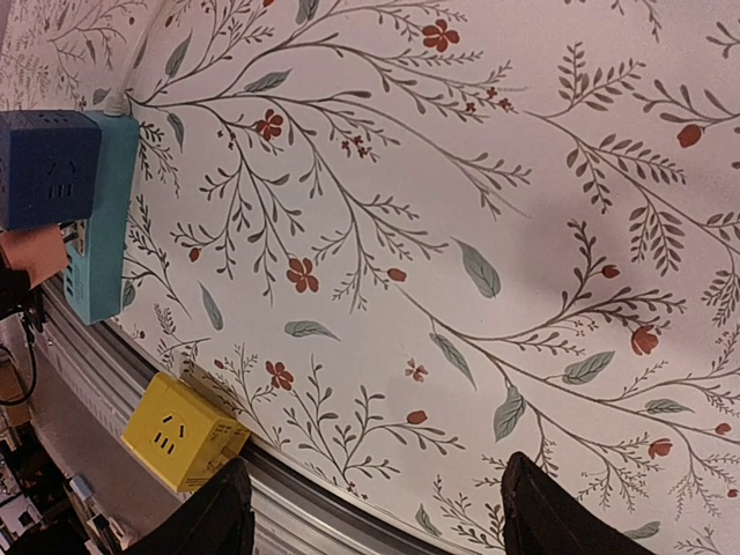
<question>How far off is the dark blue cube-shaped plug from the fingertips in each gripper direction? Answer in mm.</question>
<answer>left 171 millimeters, up 83 millimeters, forward 105 millimeters</answer>
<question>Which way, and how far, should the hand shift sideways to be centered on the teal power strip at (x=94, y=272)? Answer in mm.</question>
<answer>left 200 millimeters</answer>
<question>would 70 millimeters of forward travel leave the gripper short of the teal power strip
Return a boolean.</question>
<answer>true</answer>
